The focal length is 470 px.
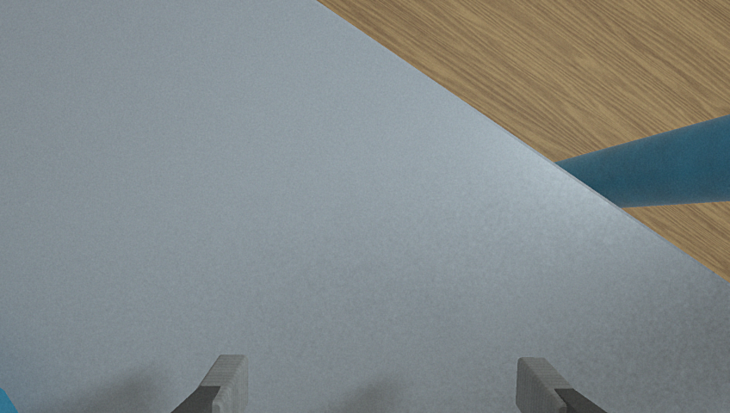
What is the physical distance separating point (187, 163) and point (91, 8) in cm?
7.0

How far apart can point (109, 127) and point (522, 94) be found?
0.84 m

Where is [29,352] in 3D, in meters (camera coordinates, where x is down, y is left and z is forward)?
(0.054, 0.124, 0.175)

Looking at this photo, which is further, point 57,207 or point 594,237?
point 594,237

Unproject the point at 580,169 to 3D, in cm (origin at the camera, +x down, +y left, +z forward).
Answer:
(-5.6, -32.0, 70.3)

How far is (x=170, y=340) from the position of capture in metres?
0.18

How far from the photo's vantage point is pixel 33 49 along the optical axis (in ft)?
0.59

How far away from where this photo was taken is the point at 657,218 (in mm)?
919

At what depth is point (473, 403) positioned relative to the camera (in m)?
0.19

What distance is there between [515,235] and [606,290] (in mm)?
46

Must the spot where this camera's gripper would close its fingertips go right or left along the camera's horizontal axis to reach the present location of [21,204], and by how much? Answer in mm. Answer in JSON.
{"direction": "left", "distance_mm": 134}

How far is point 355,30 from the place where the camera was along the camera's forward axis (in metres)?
0.19

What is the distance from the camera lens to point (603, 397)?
0.20 metres

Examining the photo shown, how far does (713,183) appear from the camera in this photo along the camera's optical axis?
477mm

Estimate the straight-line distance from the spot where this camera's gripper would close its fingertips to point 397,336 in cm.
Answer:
4.3

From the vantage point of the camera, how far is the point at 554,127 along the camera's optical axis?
90.6 cm

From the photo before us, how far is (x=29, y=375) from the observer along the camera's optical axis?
17.4 cm

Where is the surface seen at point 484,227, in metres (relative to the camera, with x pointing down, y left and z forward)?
(0.009, -0.049, 0.194)

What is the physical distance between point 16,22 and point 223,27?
0.08 meters

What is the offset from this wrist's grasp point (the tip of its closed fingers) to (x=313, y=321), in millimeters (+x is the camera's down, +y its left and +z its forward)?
(-9, 26, 39)

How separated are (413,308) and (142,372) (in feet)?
0.35

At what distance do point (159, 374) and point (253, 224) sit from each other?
6.6 centimetres
